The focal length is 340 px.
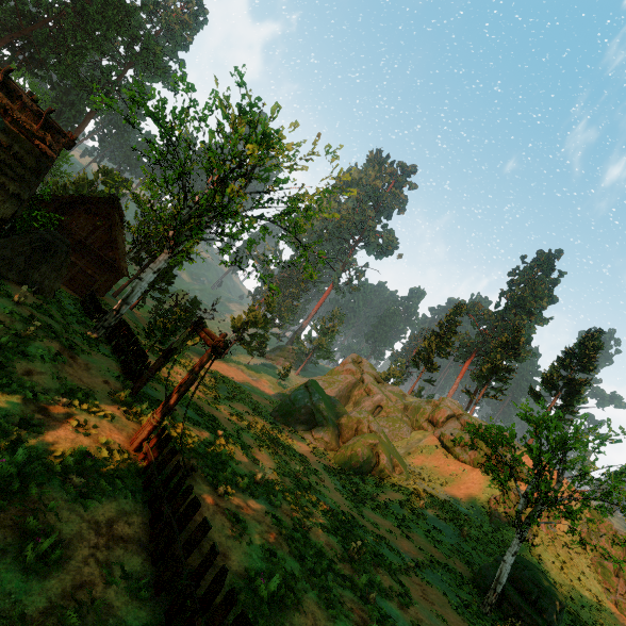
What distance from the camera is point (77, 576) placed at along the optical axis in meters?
5.71

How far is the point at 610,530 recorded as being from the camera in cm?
2733

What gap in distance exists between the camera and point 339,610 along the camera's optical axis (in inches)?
356

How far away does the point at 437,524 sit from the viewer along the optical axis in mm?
22293

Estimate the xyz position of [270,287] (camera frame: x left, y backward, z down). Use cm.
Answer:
(295, -2408, -179)

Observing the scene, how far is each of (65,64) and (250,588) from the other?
75.5 metres

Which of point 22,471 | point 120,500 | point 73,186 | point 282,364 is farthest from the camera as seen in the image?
point 282,364

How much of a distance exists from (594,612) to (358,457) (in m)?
17.1

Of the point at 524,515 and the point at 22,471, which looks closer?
the point at 22,471

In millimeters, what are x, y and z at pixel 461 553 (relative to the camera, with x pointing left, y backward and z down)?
(-8561, -19916, 13784)

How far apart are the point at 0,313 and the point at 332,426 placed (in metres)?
25.9

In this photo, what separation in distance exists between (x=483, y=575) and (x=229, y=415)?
16.2 meters

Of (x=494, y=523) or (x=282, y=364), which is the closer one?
(x=494, y=523)

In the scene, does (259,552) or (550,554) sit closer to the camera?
(259,552)

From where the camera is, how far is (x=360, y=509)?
20.0 metres

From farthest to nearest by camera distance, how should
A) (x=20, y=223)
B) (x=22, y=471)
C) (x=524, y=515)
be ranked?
(x=524, y=515) → (x=20, y=223) → (x=22, y=471)

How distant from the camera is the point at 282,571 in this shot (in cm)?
889

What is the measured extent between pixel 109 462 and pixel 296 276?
69811 millimetres

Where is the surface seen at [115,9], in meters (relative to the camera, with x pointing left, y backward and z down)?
(32.73, -55.43, -50.48)

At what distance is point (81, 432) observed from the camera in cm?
867

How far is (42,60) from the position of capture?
182ft

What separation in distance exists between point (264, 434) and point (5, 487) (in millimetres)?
17675

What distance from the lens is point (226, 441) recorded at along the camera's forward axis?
51.8 feet
